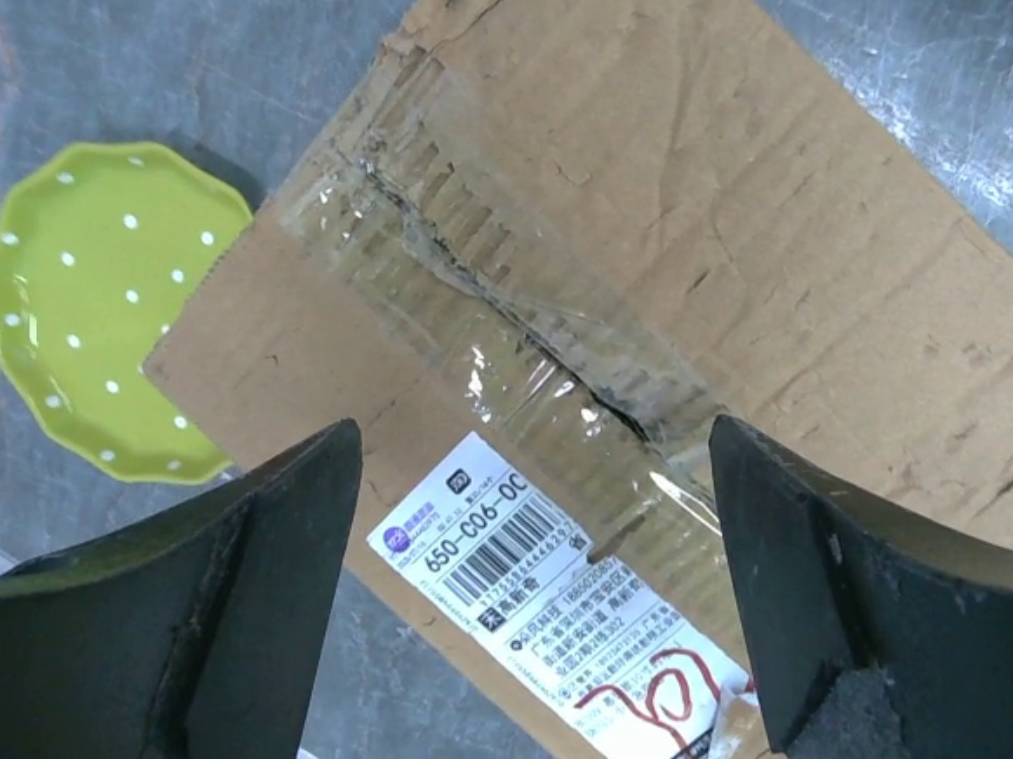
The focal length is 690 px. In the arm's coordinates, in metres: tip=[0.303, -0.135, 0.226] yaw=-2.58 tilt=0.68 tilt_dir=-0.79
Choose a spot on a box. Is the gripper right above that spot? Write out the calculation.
Box: at (594, 220)
Where the gripper would land: (556, 388)
Error right in the image ≈ 0.010 m
Error up in the image ≈ 0.044 m
Image right, in the arm's axes = (cos(yaw), sin(yaw)) = (cos(-2.58), sin(-2.58)) = (-0.846, -0.533)
Image up, in the arm's axes = (-sin(yaw), cos(yaw)) = (0.533, -0.846)
Move = error right * image right + error up * image up = 0.010 * (-0.846, -0.533) + 0.044 * (0.533, -0.846) = (0.015, -0.043) m
Target = tip + move = (0.303, -0.135) + (0.015, -0.043) = (0.318, -0.178) m
Length of the move = sqrt(0.015^2 + (-0.043)^2) = 0.046 m
Lined up (within 0.02 m)? 0.046 >= 0.02, so no
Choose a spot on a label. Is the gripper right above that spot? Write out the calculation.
Label: at (479, 540)
Where the gripper would land: (556, 388)
Error right in the image ≈ -0.022 m
Error up in the image ≈ -0.046 m
Image right, in the arm's axes = (cos(yaw), sin(yaw)) = (cos(-2.58), sin(-2.58)) = (-0.846, -0.533)
Image up, in the arm's axes = (-sin(yaw), cos(yaw)) = (0.533, -0.846)
Move = error right * image right + error up * image up = -0.022 * (-0.846, -0.533) + (-0.046) * (0.533, -0.846) = (-0.006, 0.051) m
Target = tip + move = (0.303, -0.135) + (-0.006, 0.051) = (0.297, -0.084) m
Length of the move = sqrt((-0.006)^2 + 0.051^2) = 0.051 m
Lined up (within 0.02 m)? 0.051 >= 0.02, so no
